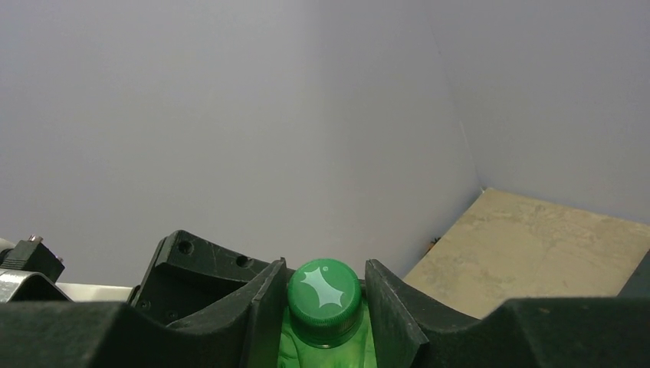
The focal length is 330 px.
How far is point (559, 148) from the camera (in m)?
0.665
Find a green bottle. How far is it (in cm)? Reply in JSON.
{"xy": [326, 339], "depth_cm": 13.5}
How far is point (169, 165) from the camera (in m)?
0.523
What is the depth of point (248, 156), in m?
0.583
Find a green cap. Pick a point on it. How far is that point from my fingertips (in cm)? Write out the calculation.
Where the fingertips would meet: at (325, 269), depth ≈ 14.6 cm
Green cap: at (323, 283), depth ≈ 13.6 cm
Ahead = object depth − fingertip depth = 13.6 − 14.6 = -1.0 cm
Right of the fingertips ≈ -0.1 cm
Down from the fingertips ≈ 0.3 cm
Distance = √(ahead² + right² + down²) = √((-1.0)² + (-0.1)² + 0.3²) = 1.0 cm
